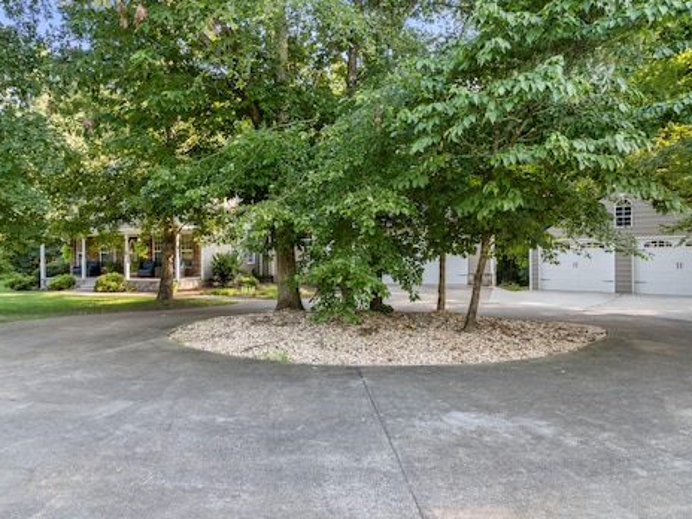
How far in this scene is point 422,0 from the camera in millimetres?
9441

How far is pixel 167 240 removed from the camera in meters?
14.7

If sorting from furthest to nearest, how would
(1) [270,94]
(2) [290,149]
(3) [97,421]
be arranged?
1. (1) [270,94]
2. (2) [290,149]
3. (3) [97,421]

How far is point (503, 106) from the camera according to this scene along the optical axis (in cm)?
492

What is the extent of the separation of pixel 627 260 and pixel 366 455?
17.1 meters

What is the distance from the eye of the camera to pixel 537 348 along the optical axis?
7272 mm

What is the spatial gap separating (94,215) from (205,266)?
28.8 feet

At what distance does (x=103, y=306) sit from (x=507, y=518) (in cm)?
1395

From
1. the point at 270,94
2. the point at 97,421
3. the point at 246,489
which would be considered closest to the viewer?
the point at 246,489

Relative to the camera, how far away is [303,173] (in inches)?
279

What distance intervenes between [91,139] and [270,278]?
44.8 feet

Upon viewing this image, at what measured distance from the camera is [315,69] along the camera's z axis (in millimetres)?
10219

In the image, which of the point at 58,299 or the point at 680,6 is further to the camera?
the point at 58,299

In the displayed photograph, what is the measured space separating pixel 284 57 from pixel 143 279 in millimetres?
14730

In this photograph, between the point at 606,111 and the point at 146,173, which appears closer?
the point at 606,111

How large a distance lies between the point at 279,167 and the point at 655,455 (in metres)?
5.77

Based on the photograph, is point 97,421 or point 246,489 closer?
point 246,489

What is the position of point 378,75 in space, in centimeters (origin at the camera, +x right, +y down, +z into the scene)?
(52, -316, 845)

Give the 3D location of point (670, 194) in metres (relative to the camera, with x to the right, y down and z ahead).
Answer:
(3.92, -0.80, 6.40)

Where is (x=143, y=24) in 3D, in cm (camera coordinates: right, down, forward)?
(-329, -382, 759)

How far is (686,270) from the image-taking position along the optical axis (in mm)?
16844

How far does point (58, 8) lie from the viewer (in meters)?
9.31

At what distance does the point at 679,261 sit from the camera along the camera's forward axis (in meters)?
17.0
